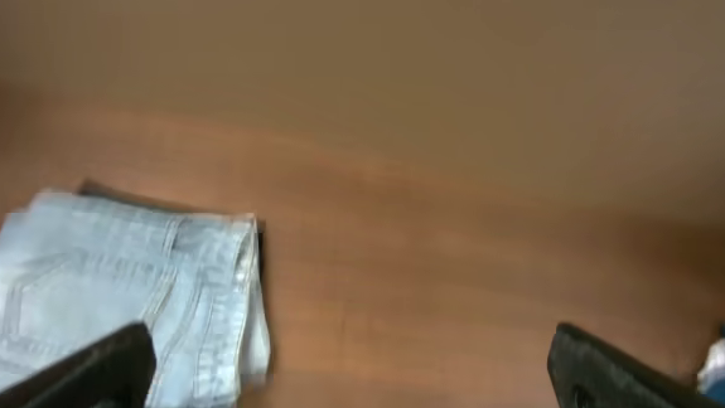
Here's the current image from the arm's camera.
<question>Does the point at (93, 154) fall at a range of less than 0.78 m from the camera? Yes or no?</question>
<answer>Yes.</answer>
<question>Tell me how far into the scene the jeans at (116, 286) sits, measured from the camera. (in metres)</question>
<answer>Roughly 0.425 m.</answer>
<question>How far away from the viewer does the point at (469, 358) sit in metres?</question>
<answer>Roughly 0.521 m.</answer>
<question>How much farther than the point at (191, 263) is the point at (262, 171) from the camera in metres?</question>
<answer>Roughly 0.168 m.</answer>
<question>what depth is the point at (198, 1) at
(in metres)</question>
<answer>Roughly 0.519 m.</answer>
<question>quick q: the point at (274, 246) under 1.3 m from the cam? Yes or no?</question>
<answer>Yes.</answer>
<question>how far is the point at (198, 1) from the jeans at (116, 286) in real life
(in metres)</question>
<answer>Roughly 0.365 m.</answer>
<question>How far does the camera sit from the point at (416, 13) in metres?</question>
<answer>Roughly 0.519 m.</answer>
